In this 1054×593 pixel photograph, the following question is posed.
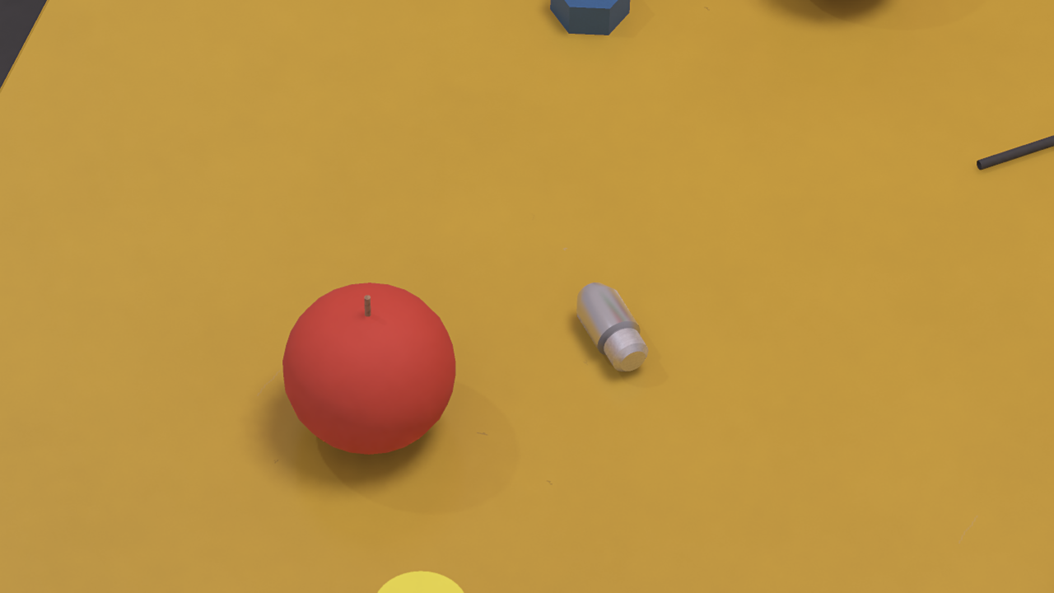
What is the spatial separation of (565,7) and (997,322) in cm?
25.8

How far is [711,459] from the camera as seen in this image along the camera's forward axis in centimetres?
140.6

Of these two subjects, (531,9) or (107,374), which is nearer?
(107,374)

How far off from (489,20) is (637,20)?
0.069 meters

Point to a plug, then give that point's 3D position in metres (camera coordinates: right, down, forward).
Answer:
(611, 326), at (0.035, 0.013, 1.430)

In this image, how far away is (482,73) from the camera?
1.560 meters

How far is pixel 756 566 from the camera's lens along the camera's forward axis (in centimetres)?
136.9

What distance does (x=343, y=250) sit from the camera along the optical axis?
1.483 meters

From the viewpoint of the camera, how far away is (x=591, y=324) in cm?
143.7

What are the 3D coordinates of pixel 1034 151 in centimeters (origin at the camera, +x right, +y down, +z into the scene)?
(22.7, -6.5, 152.8)

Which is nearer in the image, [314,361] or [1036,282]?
[314,361]

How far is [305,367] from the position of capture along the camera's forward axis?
53.89 inches

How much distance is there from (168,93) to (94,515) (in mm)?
246

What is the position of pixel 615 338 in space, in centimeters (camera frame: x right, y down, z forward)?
(3.7, 1.8, 142.8)

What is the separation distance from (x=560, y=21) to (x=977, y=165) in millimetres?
206

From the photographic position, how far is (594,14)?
5.147 ft

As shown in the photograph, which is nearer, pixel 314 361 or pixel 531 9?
pixel 314 361

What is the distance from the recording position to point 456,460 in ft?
4.605
